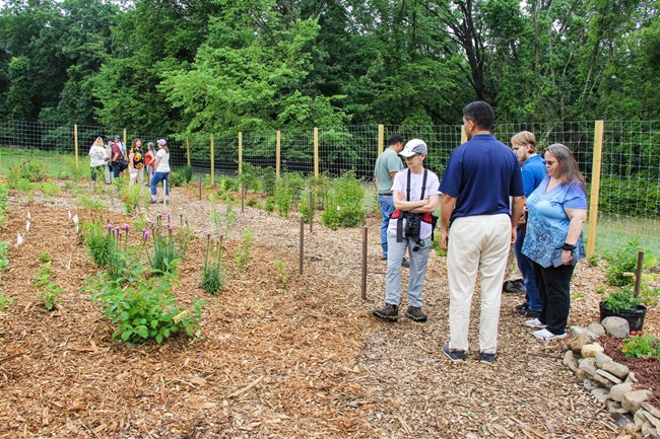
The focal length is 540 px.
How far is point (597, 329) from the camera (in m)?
4.176
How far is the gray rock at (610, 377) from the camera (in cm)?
337.7
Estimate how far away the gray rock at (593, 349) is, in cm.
371.9
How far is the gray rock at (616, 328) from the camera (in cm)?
415.2
